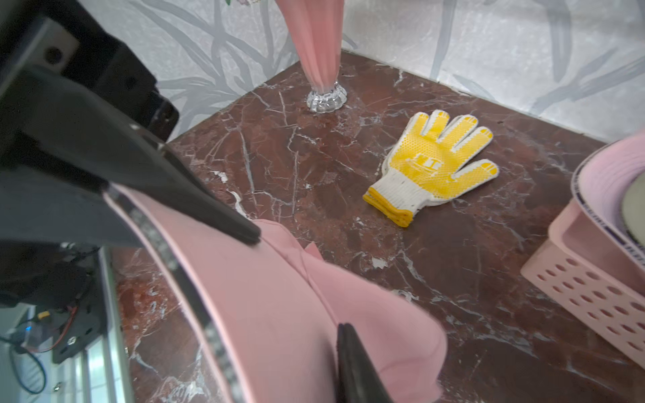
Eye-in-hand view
Operator: how much do we shift the wrist sideways to center the fingers on the yellow glove
Robot: right 16.8 centimetres
Operator: the depth at the yellow glove?
Robot: 34.7 centimetres
